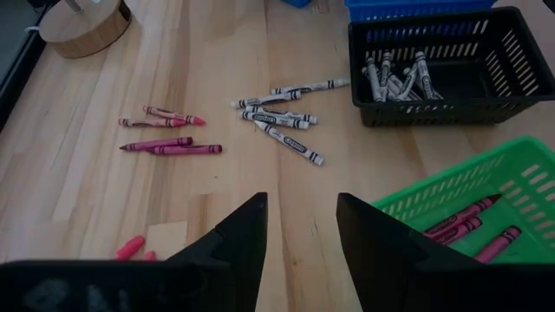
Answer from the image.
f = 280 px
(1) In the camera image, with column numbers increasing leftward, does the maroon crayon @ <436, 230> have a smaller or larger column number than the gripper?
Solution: smaller
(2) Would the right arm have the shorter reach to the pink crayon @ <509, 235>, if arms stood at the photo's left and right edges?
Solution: yes
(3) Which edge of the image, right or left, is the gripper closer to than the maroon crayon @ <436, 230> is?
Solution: left
